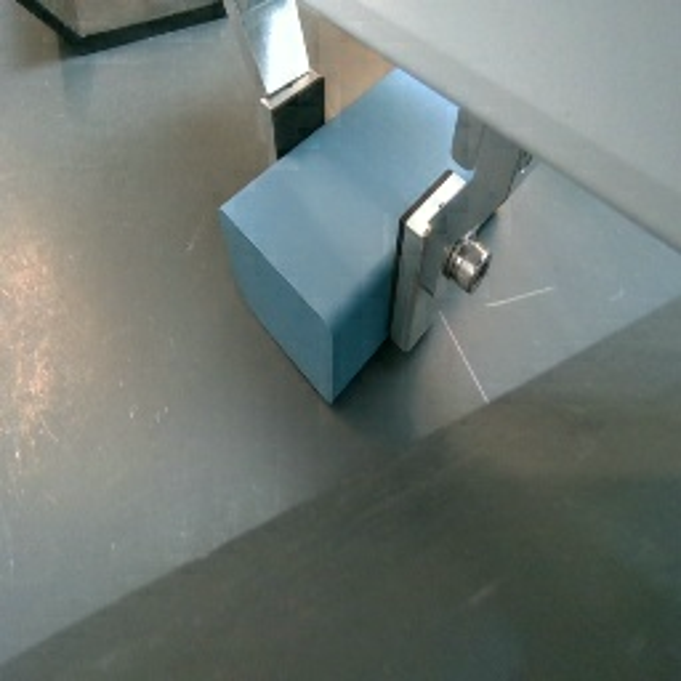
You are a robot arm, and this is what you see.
> Along the viewing direction, how far away is the spot at (187, 434) in mm?
127 mm.
> Which lies at a shorter distance from the camera: the spot at (139, 232) or the spot at (272, 551)?
The spot at (272, 551).
> The spot at (458, 283) is how far from the camera in mm?
120 mm.
> Any idea how far the spot at (171, 270) is from the spot at (246, 176) in mm?
45 mm.
> how much further is the spot at (246, 176) than the spot at (166, 450) from the cam
I need it in mm.
50 mm.
